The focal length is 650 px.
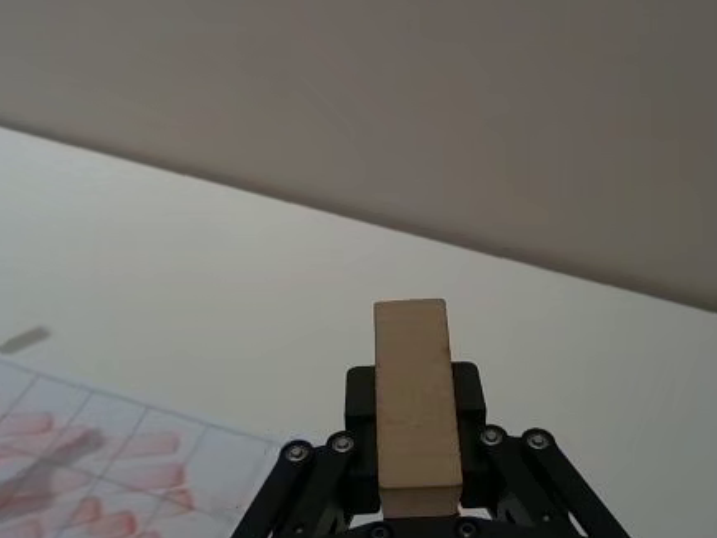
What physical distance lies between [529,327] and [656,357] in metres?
0.072

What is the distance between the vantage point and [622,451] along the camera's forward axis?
0.321 m

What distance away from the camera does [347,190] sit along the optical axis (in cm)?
45.5

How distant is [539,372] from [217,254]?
20.9 cm

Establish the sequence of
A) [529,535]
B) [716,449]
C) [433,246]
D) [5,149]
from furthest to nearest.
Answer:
[5,149] → [433,246] → [716,449] → [529,535]

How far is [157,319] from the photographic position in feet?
1.251

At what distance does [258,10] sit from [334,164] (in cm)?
11.1

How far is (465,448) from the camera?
14.7 cm

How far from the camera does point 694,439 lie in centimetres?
32.4

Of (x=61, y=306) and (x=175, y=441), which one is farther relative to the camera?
(x=61, y=306)

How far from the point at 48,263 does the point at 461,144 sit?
0.268m

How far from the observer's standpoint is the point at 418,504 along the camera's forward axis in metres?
0.140

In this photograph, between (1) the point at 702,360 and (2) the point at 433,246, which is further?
(2) the point at 433,246

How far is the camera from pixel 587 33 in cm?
33.1

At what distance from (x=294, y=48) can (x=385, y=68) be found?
0.063 metres

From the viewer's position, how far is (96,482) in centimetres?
31.9

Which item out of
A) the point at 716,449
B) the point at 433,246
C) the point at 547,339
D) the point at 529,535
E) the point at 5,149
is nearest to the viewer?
the point at 529,535

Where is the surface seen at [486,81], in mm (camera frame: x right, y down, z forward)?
(75, -110, 369)

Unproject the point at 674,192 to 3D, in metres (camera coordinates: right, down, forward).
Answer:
(0.180, -0.043, 0.357)

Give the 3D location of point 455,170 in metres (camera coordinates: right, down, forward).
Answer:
(0.062, -0.063, 0.411)

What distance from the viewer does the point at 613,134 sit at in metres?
0.355

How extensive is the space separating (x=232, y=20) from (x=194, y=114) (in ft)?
0.272

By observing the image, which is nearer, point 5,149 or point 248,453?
point 248,453
